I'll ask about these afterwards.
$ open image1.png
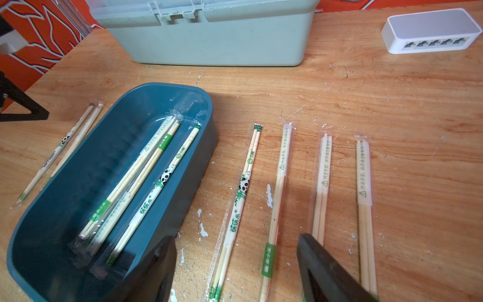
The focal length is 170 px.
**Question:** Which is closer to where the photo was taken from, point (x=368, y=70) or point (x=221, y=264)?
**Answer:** Point (x=221, y=264)

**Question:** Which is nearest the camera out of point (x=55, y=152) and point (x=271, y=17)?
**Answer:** Point (x=271, y=17)

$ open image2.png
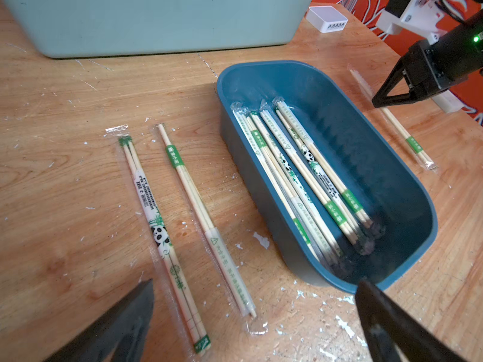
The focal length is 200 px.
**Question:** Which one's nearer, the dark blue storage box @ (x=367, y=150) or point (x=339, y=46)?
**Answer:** The dark blue storage box @ (x=367, y=150)

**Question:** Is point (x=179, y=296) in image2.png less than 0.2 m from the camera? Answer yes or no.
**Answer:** Yes

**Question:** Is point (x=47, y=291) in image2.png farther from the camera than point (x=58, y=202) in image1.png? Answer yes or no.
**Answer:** No

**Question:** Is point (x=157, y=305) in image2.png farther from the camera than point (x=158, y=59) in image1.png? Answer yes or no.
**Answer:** No

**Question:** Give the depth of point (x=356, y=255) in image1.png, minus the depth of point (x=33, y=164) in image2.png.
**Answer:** -0.027 m

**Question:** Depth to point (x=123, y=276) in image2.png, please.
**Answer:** Approx. 0.168 m

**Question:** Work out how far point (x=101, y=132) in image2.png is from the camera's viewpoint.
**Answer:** Approx. 0.224 m

